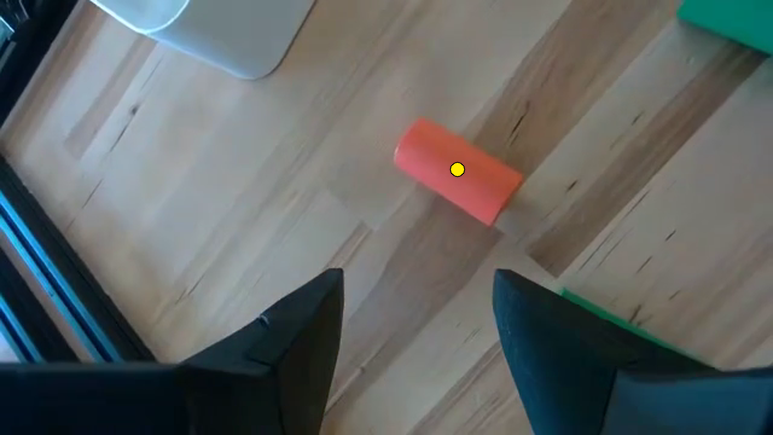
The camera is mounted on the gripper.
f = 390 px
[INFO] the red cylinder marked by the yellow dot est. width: 29 mm.
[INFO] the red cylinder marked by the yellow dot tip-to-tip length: 62 mm.
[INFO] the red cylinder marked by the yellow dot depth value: 192 mm.
